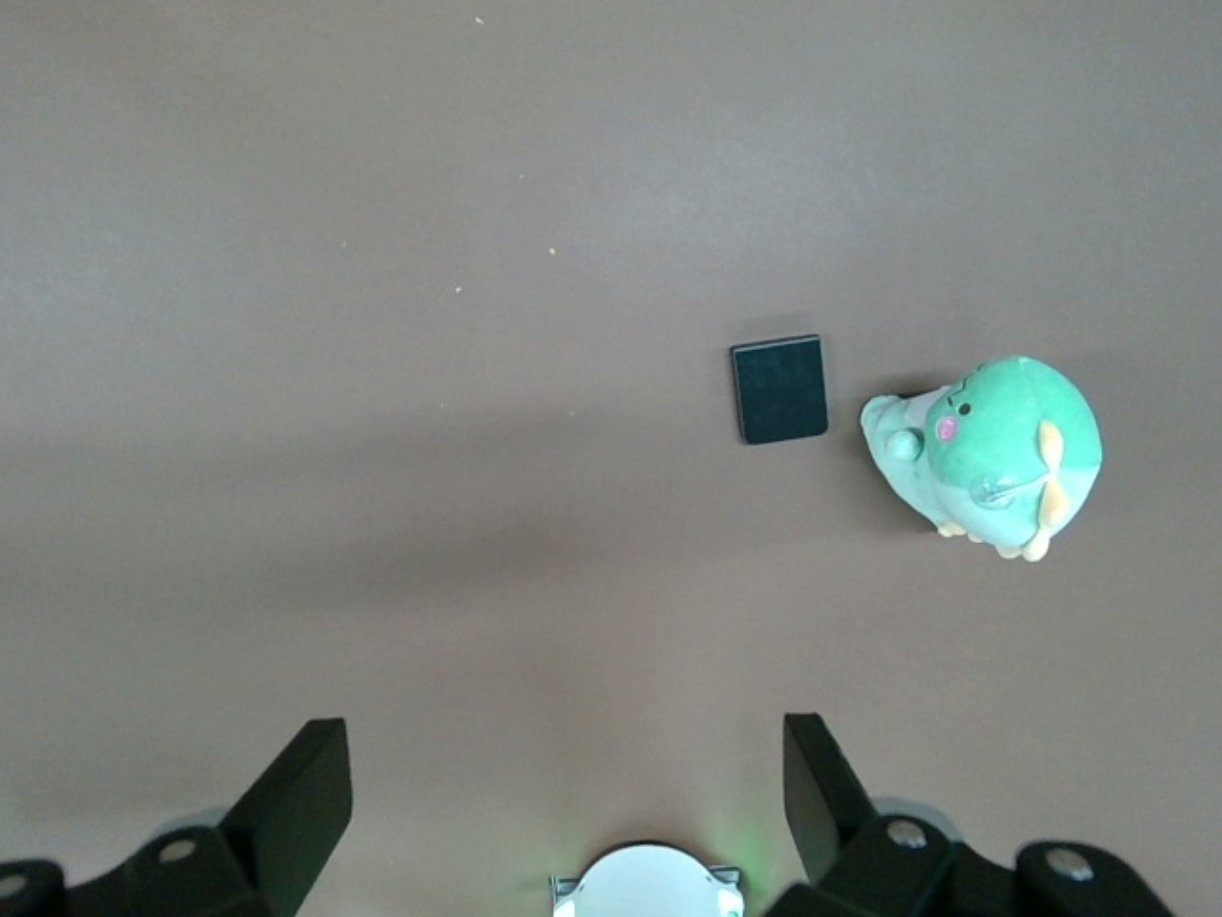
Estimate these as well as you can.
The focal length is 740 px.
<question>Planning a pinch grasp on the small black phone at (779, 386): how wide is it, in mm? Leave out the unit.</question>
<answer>75</answer>
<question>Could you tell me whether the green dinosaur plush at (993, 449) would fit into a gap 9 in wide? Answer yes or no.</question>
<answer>yes</answer>
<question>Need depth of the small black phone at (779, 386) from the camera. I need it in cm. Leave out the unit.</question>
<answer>61.0</answer>
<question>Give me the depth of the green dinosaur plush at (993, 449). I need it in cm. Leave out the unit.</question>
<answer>45.8</answer>
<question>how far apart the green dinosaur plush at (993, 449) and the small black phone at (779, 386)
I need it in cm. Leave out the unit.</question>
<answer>19.0</answer>
